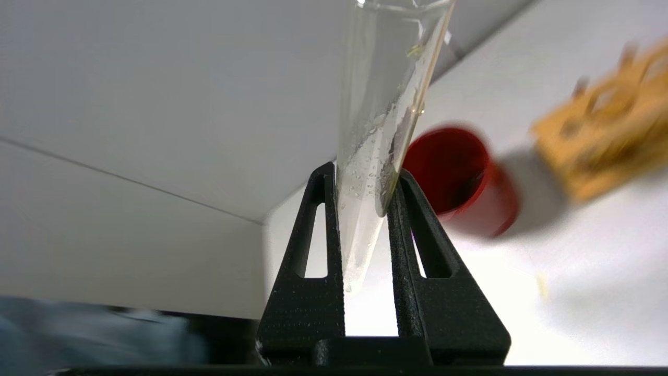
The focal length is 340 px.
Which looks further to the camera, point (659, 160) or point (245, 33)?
point (245, 33)

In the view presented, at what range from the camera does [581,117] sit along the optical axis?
8.25 inches

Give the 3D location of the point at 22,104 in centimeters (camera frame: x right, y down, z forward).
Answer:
(-33.1, -8.7, 35.8)

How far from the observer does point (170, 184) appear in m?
0.494

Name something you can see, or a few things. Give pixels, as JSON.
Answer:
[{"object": "slim clear tube", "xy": [383, 99]}]

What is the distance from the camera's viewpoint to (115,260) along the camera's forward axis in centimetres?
52.9

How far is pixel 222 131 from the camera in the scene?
433 millimetres

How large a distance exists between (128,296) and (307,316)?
1.976 ft

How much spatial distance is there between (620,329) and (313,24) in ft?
1.179

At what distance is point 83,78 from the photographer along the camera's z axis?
1.136 ft

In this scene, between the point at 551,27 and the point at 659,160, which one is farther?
the point at 551,27

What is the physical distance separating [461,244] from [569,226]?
0.090 m

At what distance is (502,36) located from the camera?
0.375 meters

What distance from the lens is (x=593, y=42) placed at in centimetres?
30.5

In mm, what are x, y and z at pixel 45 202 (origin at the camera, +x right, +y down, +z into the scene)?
(-396, 23, 463)

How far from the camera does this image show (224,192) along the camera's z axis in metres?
0.530

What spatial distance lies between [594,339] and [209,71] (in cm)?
41.5
